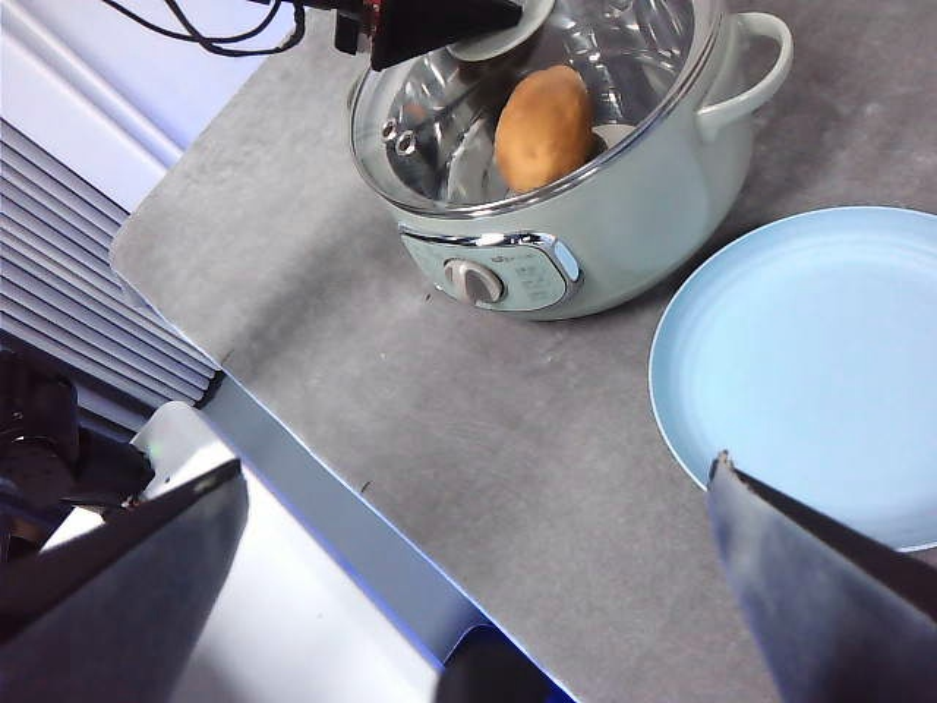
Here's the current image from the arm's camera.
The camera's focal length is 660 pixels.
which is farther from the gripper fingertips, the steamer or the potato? potato
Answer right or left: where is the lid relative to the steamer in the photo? left
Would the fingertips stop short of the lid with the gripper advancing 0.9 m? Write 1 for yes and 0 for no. 0
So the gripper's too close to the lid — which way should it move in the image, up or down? down
